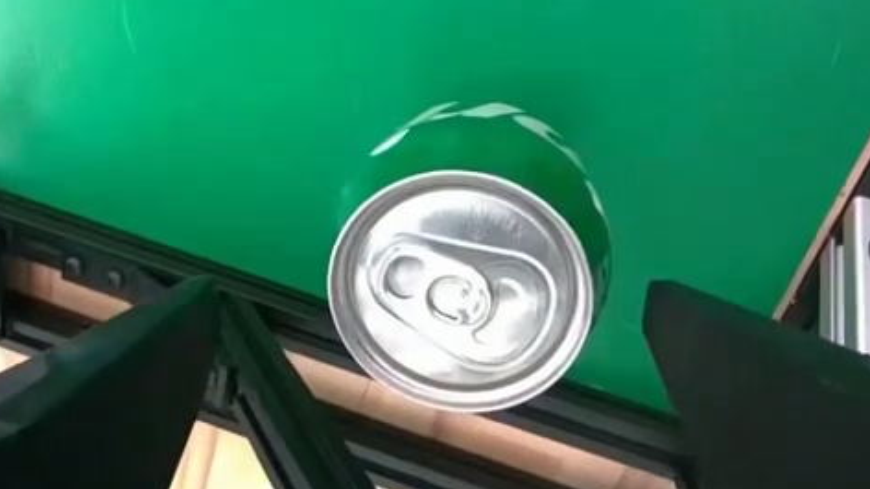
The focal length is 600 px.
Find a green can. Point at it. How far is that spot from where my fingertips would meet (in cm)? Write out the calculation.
Where the fingertips would meet: at (434, 304), depth ≈ 11.0 cm
Green can: at (470, 261), depth ≈ 11.2 cm
Ahead = object depth − fingertip depth = 11.2 − 11.0 = 0.2 cm
Right of the fingertips ≈ 0.7 cm
Down from the fingertips ≈ -0.8 cm
Total distance = √(ahead² + right² + down²) = √(0.2² + 0.7² + (-0.8)²) = 1.1 cm
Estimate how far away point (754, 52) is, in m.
0.201
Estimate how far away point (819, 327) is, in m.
0.217
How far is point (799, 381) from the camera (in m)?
0.072
